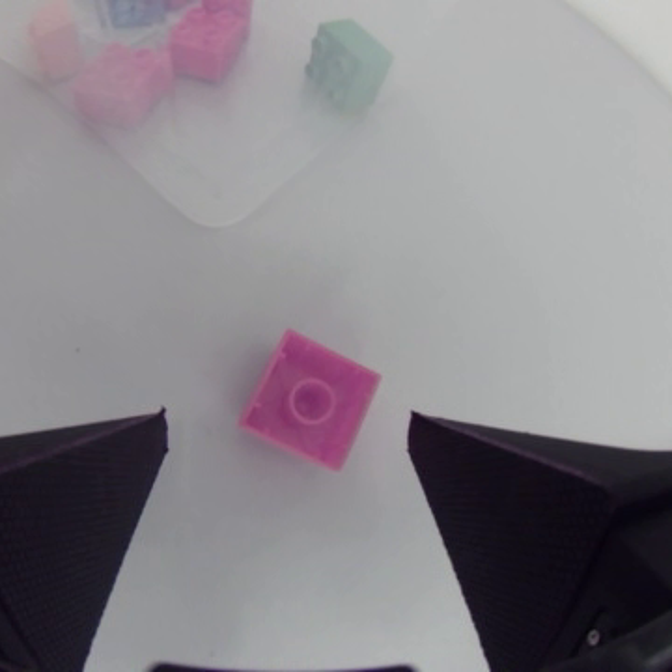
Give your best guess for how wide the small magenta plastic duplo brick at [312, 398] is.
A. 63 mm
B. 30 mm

B.

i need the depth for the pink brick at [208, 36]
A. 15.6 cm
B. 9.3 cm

A.

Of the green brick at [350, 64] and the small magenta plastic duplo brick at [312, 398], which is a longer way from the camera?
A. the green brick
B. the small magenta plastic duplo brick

A.

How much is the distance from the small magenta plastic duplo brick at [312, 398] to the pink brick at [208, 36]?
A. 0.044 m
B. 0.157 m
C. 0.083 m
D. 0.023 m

B.

